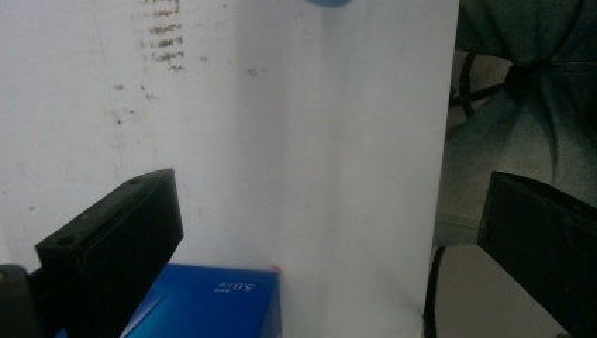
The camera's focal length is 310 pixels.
> How far from the camera would you say the white sheet located at x=294, y=141 is?
Options: 11 inches | 3 inches | 6 inches
11 inches
> Checking: how far is the blue box located at x=210, y=303 from my camera right now?
Options: 21 inches | 10 inches
10 inches
> In this picture, how far from the camera is the point at x=459, y=269?
Options: 39 inches | 24 inches | 14 inches | 8 inches
39 inches
> Tell me: the point at x=365, y=151 or the point at x=561, y=154, which is nearer the camera?
Options: the point at x=365, y=151 | the point at x=561, y=154
the point at x=365, y=151
> Is the point at x=582, y=220 farther from the camera than the point at x=195, y=316, or is it the other way around?
Options: the point at x=582, y=220 | the point at x=195, y=316
the point at x=195, y=316
> The white sheet located at x=294, y=141 from the blue box located at x=210, y=303, distance?
Options: 6 inches | 9 inches
6 inches
